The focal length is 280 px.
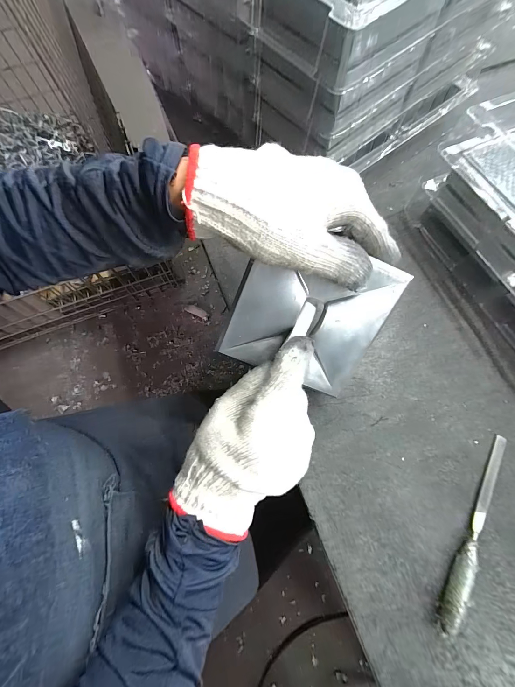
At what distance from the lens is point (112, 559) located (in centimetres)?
24.7

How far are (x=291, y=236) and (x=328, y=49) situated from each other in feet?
0.590

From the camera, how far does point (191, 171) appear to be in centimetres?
17.2

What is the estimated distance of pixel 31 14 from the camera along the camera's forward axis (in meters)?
0.954

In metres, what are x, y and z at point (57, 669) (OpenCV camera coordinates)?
(-0.146, 0.237, 0.204)

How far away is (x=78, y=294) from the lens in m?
0.982

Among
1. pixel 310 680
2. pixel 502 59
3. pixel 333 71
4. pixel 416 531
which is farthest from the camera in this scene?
pixel 310 680

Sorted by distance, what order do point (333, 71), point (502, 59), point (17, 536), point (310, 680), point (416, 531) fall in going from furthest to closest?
point (310, 680) > point (502, 59) > point (416, 531) > point (333, 71) > point (17, 536)

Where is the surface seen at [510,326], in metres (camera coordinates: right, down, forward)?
(0.293, -0.020, 0.324)

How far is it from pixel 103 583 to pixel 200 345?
87.5 centimetres

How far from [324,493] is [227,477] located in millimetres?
121

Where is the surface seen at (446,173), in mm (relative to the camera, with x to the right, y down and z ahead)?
(227, -205, 337)

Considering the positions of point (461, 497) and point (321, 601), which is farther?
point (321, 601)

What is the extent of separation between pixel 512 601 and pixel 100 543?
0.366 m

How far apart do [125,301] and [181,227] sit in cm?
94.5

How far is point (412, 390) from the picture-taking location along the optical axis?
0.303 m

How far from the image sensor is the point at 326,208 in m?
0.190

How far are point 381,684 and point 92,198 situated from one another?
43.2cm

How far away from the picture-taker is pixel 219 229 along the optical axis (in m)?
0.187

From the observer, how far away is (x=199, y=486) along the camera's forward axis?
0.217 meters

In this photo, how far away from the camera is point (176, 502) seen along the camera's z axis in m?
0.224

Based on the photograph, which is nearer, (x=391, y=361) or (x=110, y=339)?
(x=391, y=361)

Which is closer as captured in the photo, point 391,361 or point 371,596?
point 371,596
